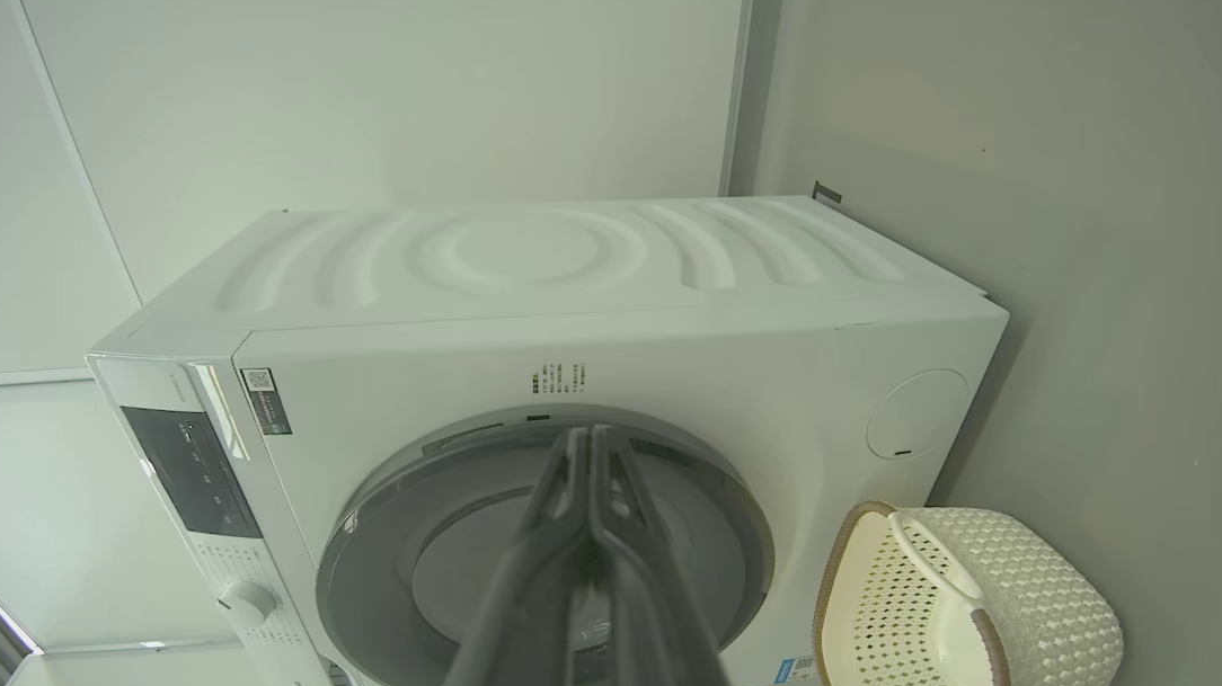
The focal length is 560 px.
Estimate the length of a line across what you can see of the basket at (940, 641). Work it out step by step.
Real span: about 30.0 cm
Opposite edges: (814, 641), (1122, 641)
Span in pixels = 1122 - 814 = 308 px
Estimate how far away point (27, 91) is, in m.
0.823
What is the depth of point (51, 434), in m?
1.105
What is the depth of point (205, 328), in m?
0.443
